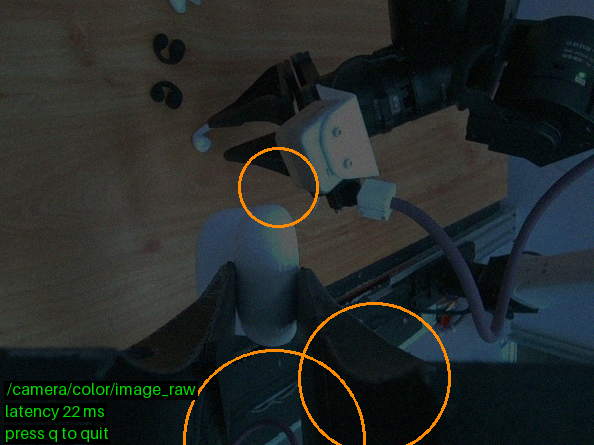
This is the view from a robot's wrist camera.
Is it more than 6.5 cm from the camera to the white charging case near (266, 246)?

yes

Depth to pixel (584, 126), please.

The depth is 24.6 cm.

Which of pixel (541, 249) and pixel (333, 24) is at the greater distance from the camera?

Looks like pixel (541, 249).

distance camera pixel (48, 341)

I'd estimate 30.1 cm.

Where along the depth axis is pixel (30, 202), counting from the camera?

28.3 cm, roughly.

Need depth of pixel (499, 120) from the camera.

It's about 25.8 cm away.

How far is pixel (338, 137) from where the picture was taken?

Estimated at 21.8 cm.

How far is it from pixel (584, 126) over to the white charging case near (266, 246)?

Somewhere around 22.1 cm.

